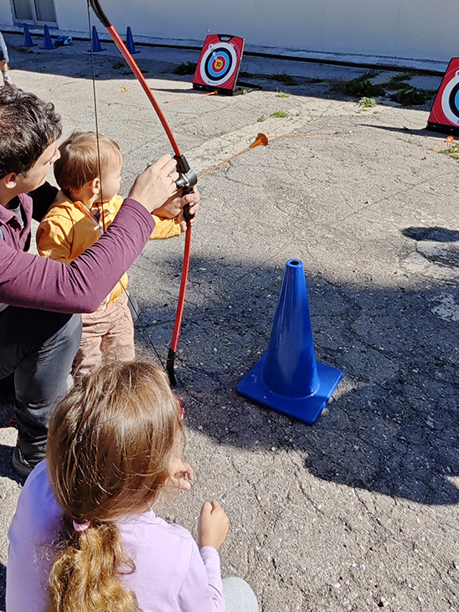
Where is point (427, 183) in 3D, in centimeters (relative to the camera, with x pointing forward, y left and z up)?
(471, -159, 101)

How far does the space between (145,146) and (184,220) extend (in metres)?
3.59

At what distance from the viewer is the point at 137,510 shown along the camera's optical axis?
4.01 feet

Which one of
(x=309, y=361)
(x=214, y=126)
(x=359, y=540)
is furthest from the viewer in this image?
(x=214, y=126)

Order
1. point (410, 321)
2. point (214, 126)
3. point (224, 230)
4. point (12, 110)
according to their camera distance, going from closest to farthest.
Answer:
point (12, 110), point (410, 321), point (224, 230), point (214, 126)

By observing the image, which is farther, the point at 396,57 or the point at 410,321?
the point at 396,57

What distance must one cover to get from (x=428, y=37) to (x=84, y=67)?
558cm

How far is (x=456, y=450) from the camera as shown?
249 cm

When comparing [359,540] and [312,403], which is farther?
[312,403]

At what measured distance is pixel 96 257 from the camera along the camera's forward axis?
1747 millimetres

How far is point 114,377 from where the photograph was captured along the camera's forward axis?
1.18 m

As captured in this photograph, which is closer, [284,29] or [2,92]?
[2,92]

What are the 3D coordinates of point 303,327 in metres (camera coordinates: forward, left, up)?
(2.56, -0.31, -0.07)

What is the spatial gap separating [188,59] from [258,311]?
311 inches

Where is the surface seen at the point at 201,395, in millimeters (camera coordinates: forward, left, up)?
(2728, 132, -375)

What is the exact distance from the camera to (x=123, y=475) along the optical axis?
3.73 ft

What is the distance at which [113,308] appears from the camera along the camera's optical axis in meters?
2.43

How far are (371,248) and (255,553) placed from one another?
223 cm

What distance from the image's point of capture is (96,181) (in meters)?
2.23

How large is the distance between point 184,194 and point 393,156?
367 centimetres

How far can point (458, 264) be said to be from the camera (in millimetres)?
3641

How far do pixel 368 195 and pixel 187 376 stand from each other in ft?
7.96

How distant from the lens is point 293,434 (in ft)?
8.36
